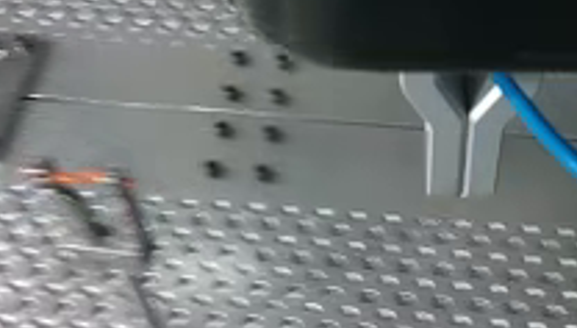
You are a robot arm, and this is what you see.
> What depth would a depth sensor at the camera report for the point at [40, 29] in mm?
598 mm.
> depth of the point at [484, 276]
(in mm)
463 mm.
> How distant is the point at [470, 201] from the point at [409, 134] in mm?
61 mm.
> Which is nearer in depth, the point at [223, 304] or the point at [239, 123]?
The point at [223, 304].
